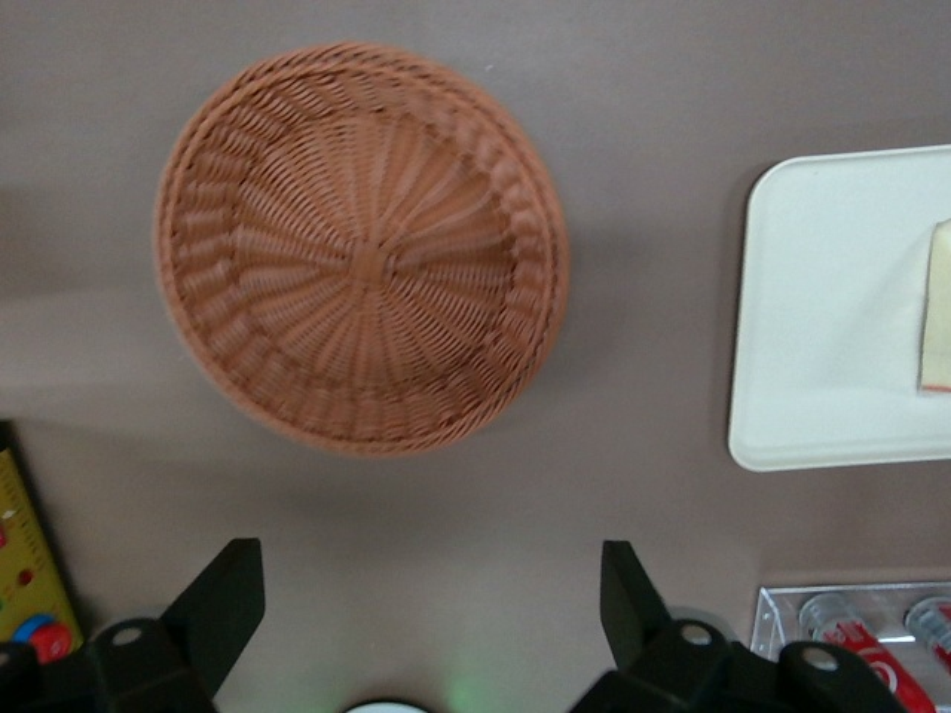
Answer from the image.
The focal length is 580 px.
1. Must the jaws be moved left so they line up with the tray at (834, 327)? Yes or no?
No
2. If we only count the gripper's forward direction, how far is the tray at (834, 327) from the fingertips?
0.317 meters
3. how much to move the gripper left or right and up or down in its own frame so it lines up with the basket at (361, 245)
0.077 meters left and 0.095 meters up
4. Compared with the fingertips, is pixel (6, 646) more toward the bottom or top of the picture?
Bottom
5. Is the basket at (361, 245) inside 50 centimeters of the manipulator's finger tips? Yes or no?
Yes
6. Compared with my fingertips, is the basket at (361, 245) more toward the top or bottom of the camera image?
Top
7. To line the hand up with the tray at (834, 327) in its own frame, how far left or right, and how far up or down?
0.307 meters right and 0.030 meters up
